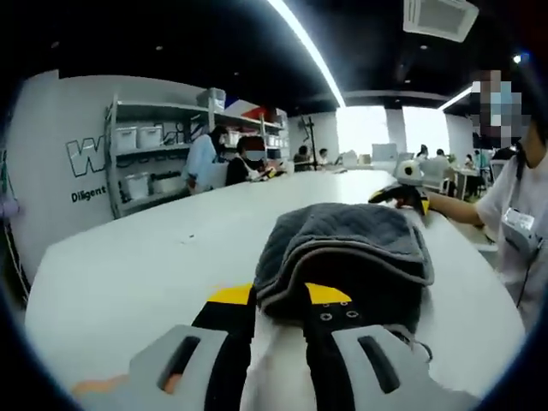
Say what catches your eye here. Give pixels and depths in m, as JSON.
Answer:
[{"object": "towel", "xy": [342, 253], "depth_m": 0.126}]

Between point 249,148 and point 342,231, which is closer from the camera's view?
point 342,231

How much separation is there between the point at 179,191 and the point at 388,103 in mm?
6362

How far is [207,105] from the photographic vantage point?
97.83 inches

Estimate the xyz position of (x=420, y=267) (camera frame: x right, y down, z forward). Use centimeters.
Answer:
(12.4, 5.4, 11.5)

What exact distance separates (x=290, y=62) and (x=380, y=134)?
3.84 meters

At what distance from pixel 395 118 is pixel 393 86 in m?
1.41

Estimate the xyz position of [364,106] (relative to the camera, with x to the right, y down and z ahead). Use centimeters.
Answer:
(291.7, -333.9, 494.9)

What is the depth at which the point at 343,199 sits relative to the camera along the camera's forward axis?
0.62m

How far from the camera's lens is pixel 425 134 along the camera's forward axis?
4135 millimetres

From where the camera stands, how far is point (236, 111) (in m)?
4.06

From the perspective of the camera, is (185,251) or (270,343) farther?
(185,251)

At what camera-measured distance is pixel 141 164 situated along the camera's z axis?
6.611 feet

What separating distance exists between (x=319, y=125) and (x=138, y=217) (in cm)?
628.1

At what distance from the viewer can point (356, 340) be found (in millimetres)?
55

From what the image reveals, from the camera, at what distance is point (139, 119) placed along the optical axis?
180.8 centimetres

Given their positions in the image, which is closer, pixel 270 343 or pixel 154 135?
pixel 270 343

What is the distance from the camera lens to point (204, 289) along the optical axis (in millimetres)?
201
